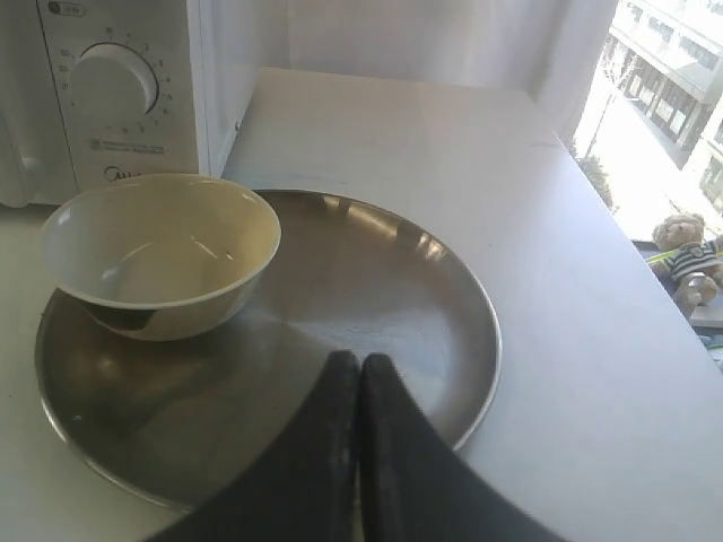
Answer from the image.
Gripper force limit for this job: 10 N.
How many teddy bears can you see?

You can see one teddy bear.

closer one? point (407, 44) / the tray near (384, 283)

The tray near (384, 283).

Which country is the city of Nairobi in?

Nairobi is in Kenya.

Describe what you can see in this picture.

A cream bowl sits tilted on a round metal tray on a white table, next to a white appliance with a dial, with a teddy bear and a building in the background.

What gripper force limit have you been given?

The gripper force limit is 10 N.

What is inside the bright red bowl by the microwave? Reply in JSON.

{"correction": "The bowl is cream-coloured, not bright red", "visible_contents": "none"}

Depth-wise, how much farther is the bowl near (159, 254) than point (72, 44)?

4.9 centimeters behind.

